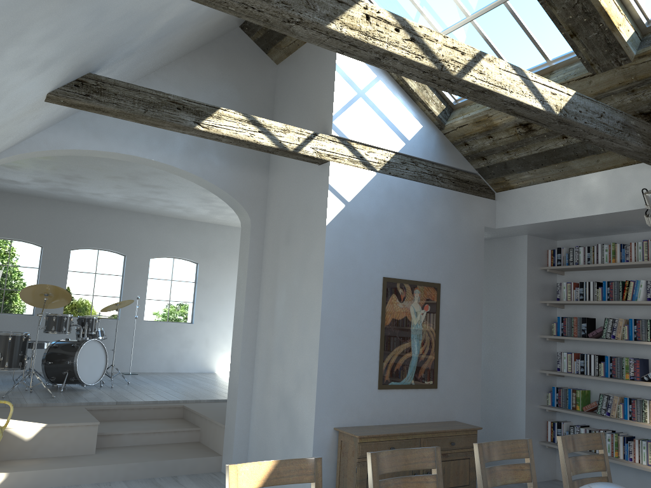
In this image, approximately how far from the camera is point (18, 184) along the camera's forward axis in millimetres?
8726

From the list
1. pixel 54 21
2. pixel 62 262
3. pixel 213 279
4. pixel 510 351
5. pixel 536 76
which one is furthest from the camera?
pixel 213 279

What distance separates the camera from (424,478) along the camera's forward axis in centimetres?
293

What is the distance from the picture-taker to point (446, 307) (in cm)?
578

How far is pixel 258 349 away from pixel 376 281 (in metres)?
1.54

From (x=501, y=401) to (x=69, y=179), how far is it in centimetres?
659

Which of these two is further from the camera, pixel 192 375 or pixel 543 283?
pixel 192 375

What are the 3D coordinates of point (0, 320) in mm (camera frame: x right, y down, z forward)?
(-5307, 1253, 9219)

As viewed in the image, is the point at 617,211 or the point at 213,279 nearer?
the point at 617,211

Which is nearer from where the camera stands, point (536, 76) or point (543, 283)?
point (536, 76)

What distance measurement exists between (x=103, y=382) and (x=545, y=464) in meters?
6.22

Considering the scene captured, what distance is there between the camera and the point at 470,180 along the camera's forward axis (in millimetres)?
6150

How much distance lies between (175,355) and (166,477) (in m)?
5.24

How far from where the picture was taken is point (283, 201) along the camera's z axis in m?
5.87

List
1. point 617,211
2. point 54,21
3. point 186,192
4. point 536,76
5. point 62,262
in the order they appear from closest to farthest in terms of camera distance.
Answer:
point 54,21 → point 536,76 → point 617,211 → point 186,192 → point 62,262

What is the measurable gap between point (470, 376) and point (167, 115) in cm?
393

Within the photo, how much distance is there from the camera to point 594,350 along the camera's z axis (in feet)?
20.5

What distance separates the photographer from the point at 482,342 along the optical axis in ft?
22.7

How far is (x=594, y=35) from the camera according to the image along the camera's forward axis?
4207mm

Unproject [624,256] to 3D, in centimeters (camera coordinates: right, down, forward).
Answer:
(313, 13, 591)

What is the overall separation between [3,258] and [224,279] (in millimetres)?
3879

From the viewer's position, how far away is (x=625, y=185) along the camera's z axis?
16.6 ft

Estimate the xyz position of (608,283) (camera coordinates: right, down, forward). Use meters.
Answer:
(3.03, 0.42, 6.03)
